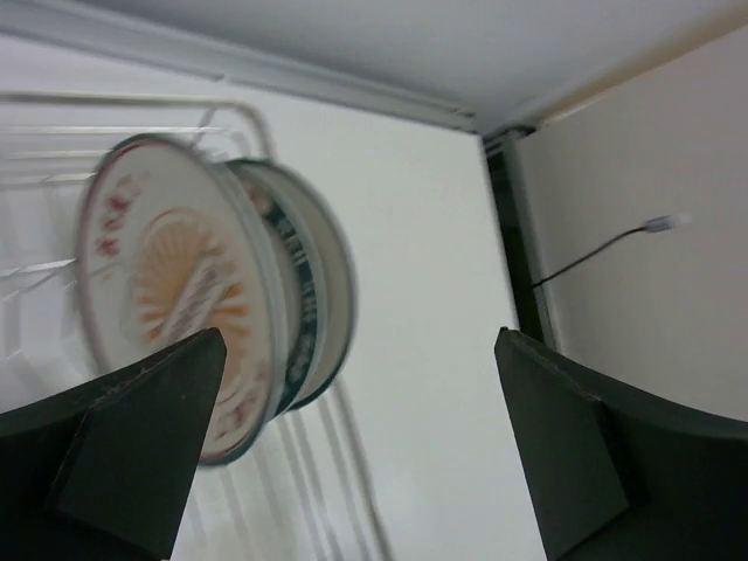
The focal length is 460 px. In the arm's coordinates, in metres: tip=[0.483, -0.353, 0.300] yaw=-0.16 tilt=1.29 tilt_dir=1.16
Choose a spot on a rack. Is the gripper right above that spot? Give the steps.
Rack: at (295, 499)
Spot straight below the gripper: (135, 394)
Offset right in the image ≈ 0.147 m
Offset up in the image ≈ -0.087 m
Image right, in the arm's axes = (cos(yaw), sin(yaw)) = (cos(-0.16), sin(-0.16)) = (0.987, -0.159)
Image up, in the arm's axes = (-sin(yaw), cos(yaw)) = (0.159, 0.987)
Move = offset right · image right + offset up · image up = 0.147 · (0.987, -0.159) + (-0.087) · (0.159, 0.987) = (0.131, -0.109) m
Goal = tip + move = (0.483, -0.353) + (0.131, -0.109) = (0.614, -0.462) m
Distance to move = √(0.131² + (-0.109)²) = 0.170 m
Lined up (within 0.02 m)? 0.170 ≥ 0.02, so no
